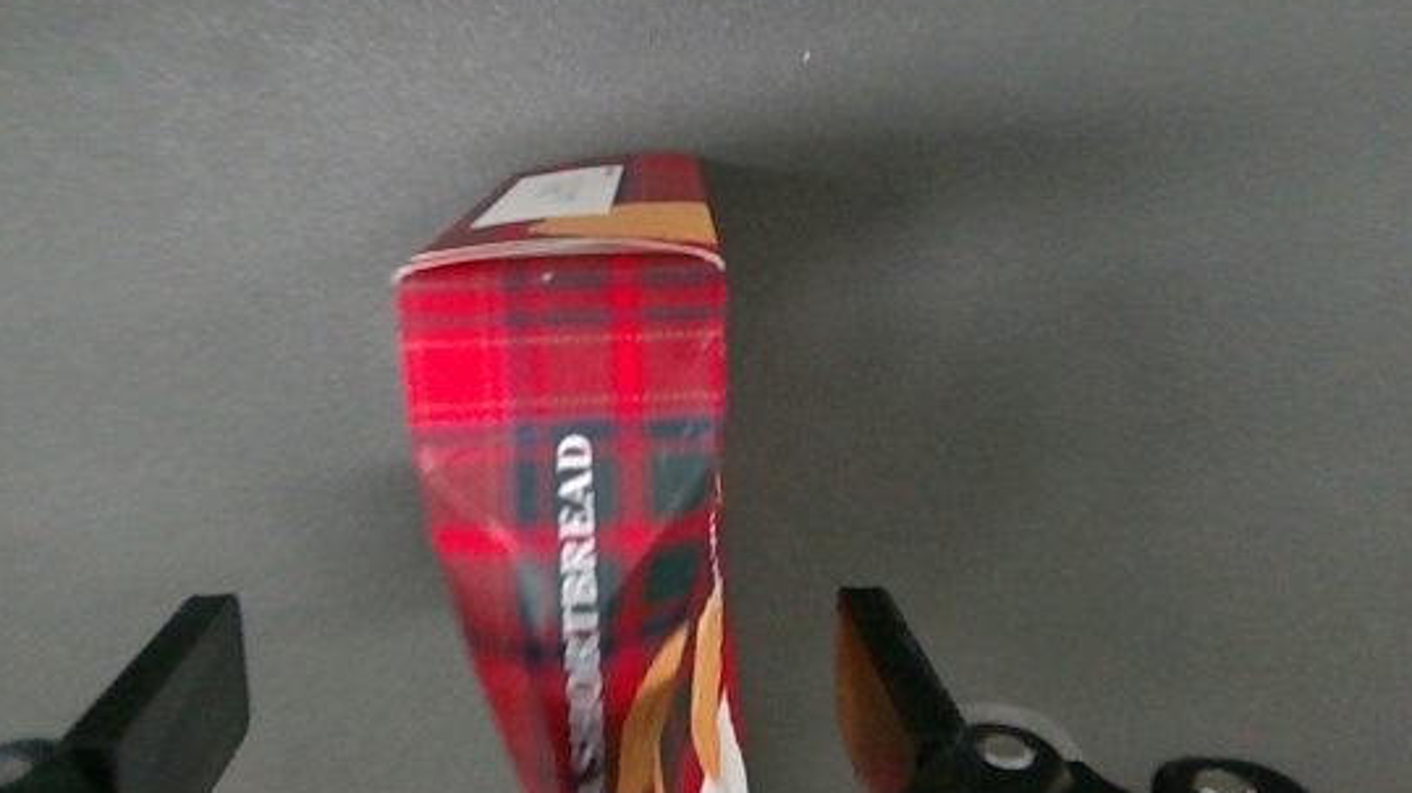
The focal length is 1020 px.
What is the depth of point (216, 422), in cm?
23.8
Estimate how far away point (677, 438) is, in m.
0.131
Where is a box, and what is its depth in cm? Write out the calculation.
Pixel: (572, 393)
Opposite edges: (429, 535), (722, 519)
Size in pixels = sqrt((722 - 429)^2 + (535 - 519)^2) = 293 px
Physical size ≈ 3.9 cm
Depth = focal length * physical size / size in pixels = 1020 * 3.9 / 293 = 13.6 cm
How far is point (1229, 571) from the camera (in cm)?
24.2
